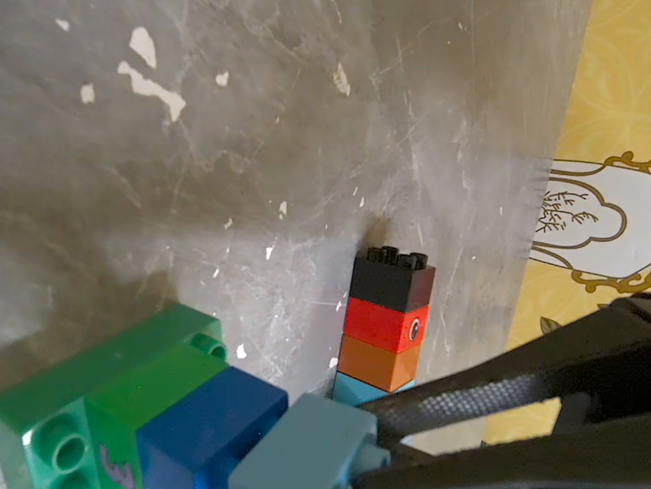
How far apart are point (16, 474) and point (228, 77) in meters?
0.122

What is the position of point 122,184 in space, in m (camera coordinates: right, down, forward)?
(-0.056, -0.015, 0.134)

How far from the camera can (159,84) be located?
0.460 feet

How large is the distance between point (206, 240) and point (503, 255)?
1.403 feet

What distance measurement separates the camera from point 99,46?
123 millimetres

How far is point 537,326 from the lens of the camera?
704 mm

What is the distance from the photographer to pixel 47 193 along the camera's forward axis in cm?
11.7

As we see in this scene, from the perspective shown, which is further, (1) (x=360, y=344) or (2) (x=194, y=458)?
(1) (x=360, y=344)

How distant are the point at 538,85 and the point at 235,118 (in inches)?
16.23

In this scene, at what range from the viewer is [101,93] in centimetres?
12.5

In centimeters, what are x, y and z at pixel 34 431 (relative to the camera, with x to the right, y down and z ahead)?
(-6.6, 3.9, 10.4)

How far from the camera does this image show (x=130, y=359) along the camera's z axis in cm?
12.8

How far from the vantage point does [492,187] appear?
17.67 inches

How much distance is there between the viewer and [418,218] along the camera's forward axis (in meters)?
0.321

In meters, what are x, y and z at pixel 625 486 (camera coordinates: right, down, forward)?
(0.058, 0.045, 0.102)

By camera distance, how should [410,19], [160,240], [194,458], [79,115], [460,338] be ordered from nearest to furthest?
[194,458] < [79,115] < [160,240] < [410,19] < [460,338]

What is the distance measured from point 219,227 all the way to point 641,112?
65.9 centimetres

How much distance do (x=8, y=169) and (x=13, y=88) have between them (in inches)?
0.65

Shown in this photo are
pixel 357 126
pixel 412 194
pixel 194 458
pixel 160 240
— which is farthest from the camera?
pixel 412 194

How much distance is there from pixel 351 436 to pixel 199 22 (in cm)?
11.5

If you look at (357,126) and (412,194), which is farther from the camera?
(412,194)

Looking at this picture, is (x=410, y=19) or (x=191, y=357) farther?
(x=410, y=19)

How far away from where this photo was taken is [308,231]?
0.218 meters
